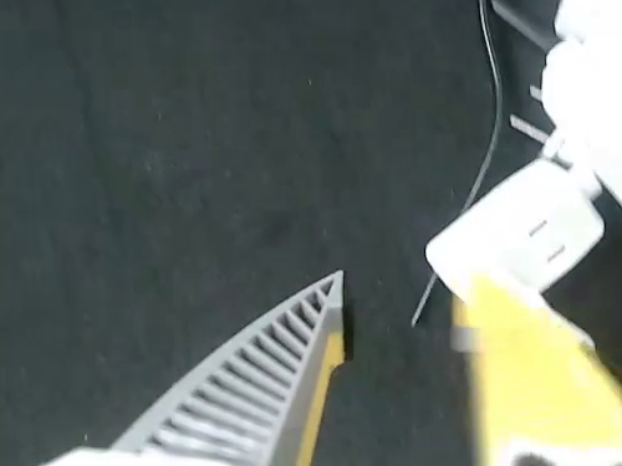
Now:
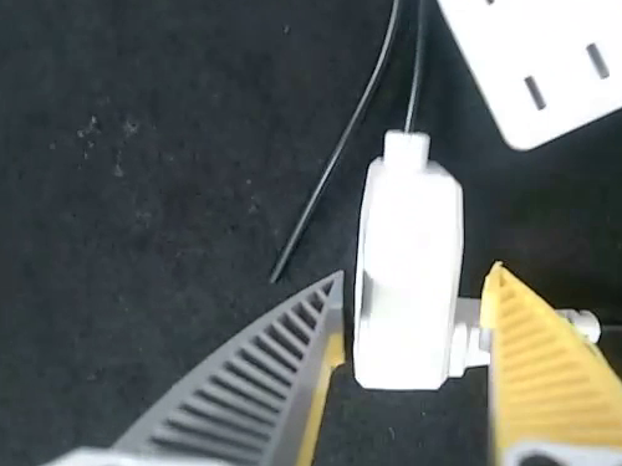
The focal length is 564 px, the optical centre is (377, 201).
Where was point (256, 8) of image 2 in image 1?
[344, 105]
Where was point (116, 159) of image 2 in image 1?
[238, 197]
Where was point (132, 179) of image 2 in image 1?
[245, 211]
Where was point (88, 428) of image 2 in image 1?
hidden
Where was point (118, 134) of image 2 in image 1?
[243, 181]
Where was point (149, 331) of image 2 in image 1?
[233, 328]
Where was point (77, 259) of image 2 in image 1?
[195, 268]
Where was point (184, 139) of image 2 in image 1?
[285, 185]
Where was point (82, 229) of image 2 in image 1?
[204, 246]
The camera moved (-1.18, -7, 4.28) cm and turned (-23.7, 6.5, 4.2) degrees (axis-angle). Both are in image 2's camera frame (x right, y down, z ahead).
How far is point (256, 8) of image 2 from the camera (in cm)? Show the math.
In image 1: (344, 105)
Lens distortion: small
Corrected for the turn = (344, 105) rotated by (23.7, -6.5, -4.2) degrees = (248, -168)
Shift in y = -168 - 8 = -176 px
Pixels from centre = -168 - 201 = -369 px
Depth = (focal length × move down - pixels from centre × move ahead) / shift = (564 × (-7) - (-369) × 4.28) / (-176) = (-3948 - (-1579.32)) / (-176) = -2368.68 / (-176) = 13.5 cm
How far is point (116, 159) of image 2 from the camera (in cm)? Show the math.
In image 1: (238, 197)
Lens distortion: small
Corrected for the turn = (238, 197) rotated by (23.7, -6.5, -4.2) degrees = (141, -42)
Shift in y = -42 - 159 = -201 px
Pixels from centre = -42 - 201 = -243 px
Depth = (focal length × move down - pixels from centre × move ahead) / shift = (564 × (-7) - (-243) × 4.28) / (-201) = (-3948 - (-1040.04)) / (-201) = -2907.96 / (-201) = 14.5 cm
